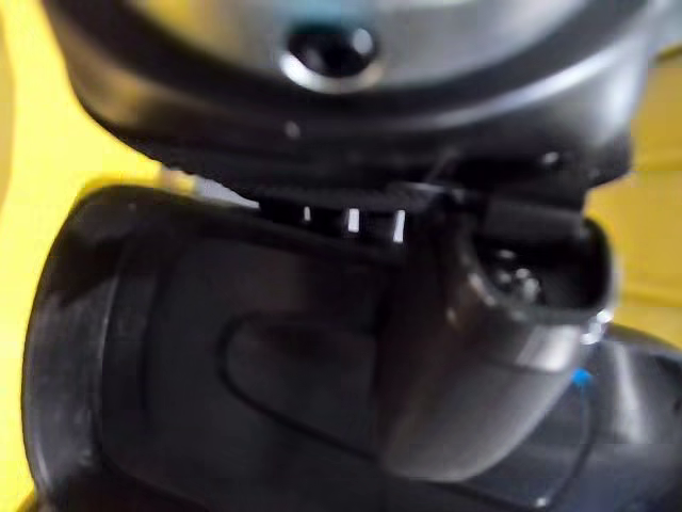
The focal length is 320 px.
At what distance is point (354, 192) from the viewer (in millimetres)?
72

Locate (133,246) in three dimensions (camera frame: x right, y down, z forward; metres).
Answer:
(-0.126, -0.016, 0.181)

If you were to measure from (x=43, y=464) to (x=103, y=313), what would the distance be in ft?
0.342

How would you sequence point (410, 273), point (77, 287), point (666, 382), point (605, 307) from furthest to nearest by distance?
point (77, 287), point (666, 382), point (410, 273), point (605, 307)

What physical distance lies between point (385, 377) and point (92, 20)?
0.088 metres

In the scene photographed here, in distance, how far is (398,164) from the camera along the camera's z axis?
5.9cm

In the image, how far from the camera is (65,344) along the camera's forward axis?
0.604 feet

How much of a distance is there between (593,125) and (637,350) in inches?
4.81

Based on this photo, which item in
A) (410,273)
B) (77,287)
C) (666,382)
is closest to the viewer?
(410,273)

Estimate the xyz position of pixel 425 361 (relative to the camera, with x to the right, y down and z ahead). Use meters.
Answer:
(0.014, 0.017, 0.065)

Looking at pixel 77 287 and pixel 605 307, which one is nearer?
pixel 605 307

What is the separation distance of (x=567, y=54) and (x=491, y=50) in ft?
0.035

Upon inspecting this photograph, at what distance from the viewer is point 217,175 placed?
0.063 meters

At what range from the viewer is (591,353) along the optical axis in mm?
139

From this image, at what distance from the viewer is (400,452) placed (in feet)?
0.292

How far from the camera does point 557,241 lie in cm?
5.5

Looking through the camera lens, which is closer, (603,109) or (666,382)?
(603,109)

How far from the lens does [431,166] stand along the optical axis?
5.9 cm

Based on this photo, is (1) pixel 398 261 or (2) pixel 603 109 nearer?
(2) pixel 603 109

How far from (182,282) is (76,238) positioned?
66mm

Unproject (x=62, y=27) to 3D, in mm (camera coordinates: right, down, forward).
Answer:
(-39, -33, 41)

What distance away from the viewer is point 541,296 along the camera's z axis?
0.175ft

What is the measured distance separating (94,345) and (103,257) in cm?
5.4
